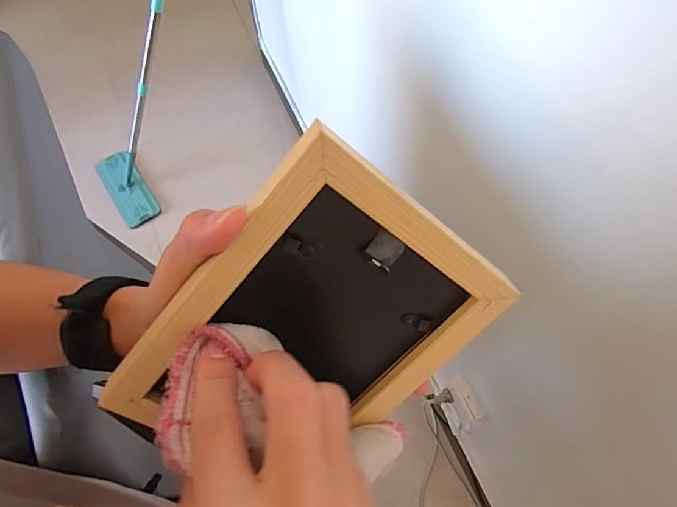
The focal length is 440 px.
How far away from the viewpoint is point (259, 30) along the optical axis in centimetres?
151.8

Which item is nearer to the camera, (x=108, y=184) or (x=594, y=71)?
(x=594, y=71)

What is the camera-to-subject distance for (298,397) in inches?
5.77

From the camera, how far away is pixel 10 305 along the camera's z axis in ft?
0.86

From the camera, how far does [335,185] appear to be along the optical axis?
16.5 cm

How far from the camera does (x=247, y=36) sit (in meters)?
1.80

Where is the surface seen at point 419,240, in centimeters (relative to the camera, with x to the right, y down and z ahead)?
(3.3, -0.5, 18.2)

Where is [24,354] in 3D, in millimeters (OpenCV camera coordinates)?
(-190, 61, 269)

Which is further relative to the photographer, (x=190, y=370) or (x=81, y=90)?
(x=81, y=90)

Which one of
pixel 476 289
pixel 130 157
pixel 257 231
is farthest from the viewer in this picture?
pixel 130 157

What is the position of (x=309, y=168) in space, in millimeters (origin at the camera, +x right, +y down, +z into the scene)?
(-10, -30, 158)

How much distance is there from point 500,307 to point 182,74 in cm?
206.0

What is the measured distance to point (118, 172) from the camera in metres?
1.54

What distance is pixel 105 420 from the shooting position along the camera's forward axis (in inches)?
12.68

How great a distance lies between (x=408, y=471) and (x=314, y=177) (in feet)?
4.06

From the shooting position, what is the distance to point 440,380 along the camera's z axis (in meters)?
1.03

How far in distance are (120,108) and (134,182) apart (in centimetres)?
60.5

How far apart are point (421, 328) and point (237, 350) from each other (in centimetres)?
8.5

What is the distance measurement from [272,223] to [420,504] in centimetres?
127.3

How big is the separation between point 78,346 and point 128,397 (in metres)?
0.07

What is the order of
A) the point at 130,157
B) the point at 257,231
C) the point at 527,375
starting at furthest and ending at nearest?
1. the point at 130,157
2. the point at 527,375
3. the point at 257,231

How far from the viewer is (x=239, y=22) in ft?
6.02

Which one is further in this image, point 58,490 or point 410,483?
point 410,483
